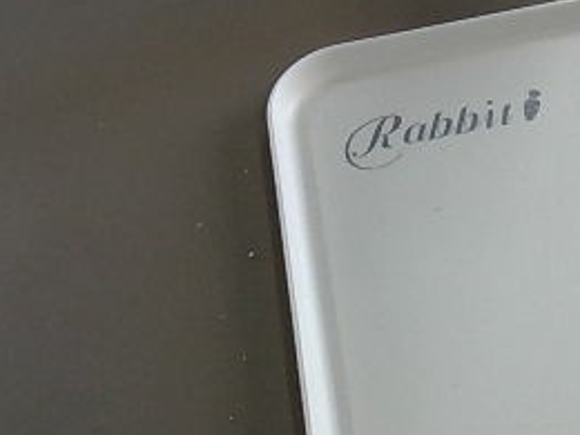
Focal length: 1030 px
How far from the camera would you say the spot at (x=460, y=177) is in centimeters? Format: JSON -> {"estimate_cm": 42.2}
How much is the distance from the spot at (x=262, y=150) to the spot at (x=498, y=175) in centimeters? Format: JSON -> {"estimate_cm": 10.3}
which of the spot at (x=141, y=199) and the spot at (x=469, y=382) does the camera see from farther away
Format: JSON -> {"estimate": "spot at (x=141, y=199)"}
What's the depth of the spot at (x=529, y=94) in this frame in centimeters? Format: JSON -> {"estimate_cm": 44.0}
From the spot at (x=460, y=177), how far is the spot at (x=529, y=94) in centimeters? Format: JSON -> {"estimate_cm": 5.2}
